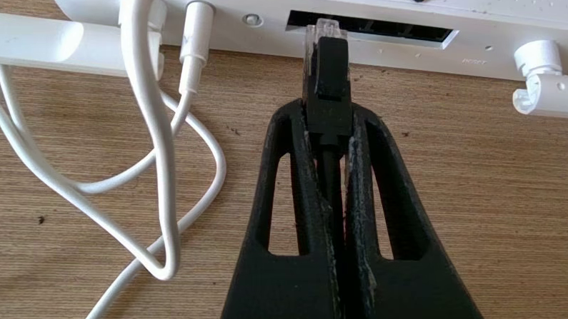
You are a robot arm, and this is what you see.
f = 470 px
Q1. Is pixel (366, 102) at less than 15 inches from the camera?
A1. Yes.

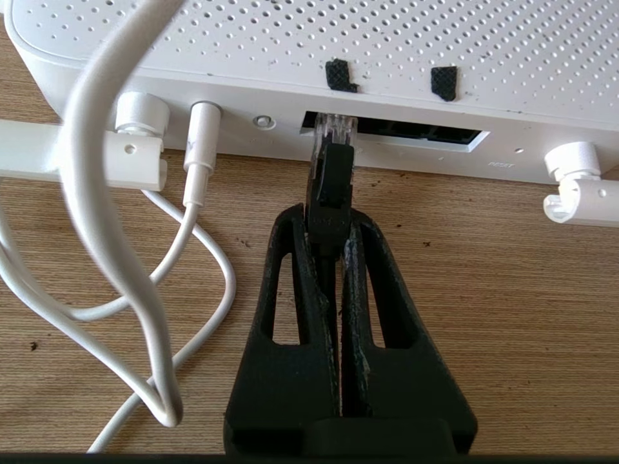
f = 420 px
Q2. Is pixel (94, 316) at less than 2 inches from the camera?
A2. No.

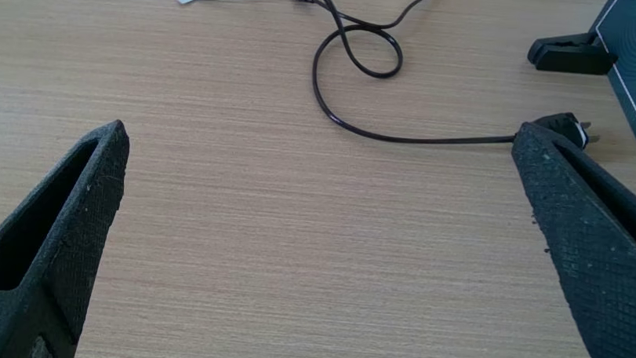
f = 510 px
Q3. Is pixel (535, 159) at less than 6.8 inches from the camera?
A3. Yes.

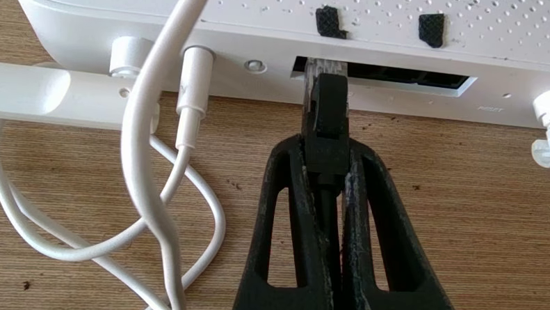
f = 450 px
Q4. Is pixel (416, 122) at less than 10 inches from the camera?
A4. Yes.

